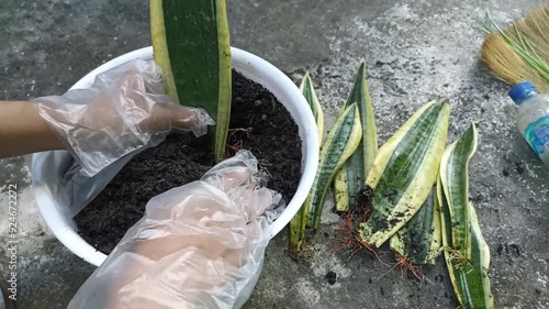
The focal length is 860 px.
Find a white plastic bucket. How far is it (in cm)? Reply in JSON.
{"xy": [250, 73], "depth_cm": 103.9}
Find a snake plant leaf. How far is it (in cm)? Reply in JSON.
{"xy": [303, 210], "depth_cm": 110.8}
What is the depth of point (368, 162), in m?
1.145
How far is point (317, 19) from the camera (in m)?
1.328
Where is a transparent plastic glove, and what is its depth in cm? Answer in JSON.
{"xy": [119, 114], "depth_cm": 95.0}
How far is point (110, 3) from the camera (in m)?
1.343
